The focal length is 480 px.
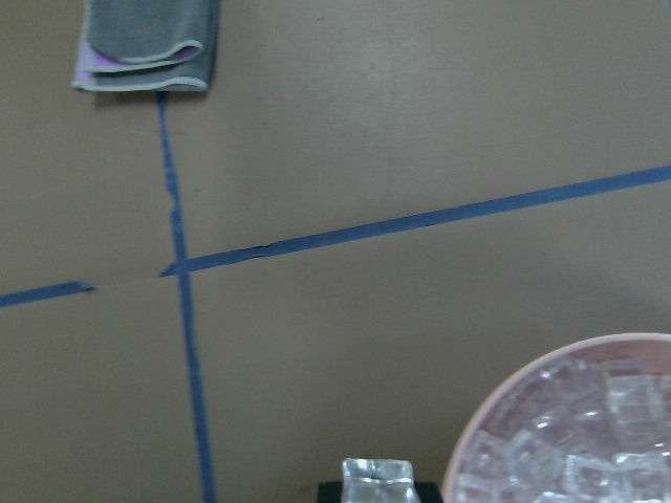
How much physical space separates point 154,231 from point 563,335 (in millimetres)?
310

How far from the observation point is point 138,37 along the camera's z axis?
395 millimetres

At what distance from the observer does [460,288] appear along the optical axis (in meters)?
0.344

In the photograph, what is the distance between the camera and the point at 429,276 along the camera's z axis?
1.141 feet

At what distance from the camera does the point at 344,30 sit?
1.268 ft

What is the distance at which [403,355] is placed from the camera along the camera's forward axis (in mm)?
342

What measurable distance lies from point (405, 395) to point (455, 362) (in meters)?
0.042

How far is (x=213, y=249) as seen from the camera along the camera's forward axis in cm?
37.2

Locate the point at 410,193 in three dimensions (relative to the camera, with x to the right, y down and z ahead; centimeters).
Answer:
(5.5, -4.2, 35.9)

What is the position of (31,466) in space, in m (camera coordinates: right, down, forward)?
(-0.231, 0.165, 0.365)

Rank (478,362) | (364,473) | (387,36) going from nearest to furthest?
(364,473)
(478,362)
(387,36)

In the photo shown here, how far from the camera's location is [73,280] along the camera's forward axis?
1.259 feet

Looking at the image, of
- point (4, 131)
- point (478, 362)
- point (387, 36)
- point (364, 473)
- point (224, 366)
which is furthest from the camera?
point (4, 131)

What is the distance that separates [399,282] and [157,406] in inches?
7.91

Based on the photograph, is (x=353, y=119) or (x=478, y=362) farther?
(x=353, y=119)

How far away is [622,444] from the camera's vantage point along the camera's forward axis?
26.3 cm

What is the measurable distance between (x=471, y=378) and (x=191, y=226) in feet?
0.773

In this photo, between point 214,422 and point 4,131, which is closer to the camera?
point 214,422

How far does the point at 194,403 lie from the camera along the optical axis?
35.6 cm

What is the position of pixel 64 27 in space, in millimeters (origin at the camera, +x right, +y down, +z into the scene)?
(-239, -195, 423)

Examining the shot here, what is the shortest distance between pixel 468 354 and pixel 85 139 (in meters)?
0.348

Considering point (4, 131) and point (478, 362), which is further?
point (4, 131)

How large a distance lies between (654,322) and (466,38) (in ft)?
0.803
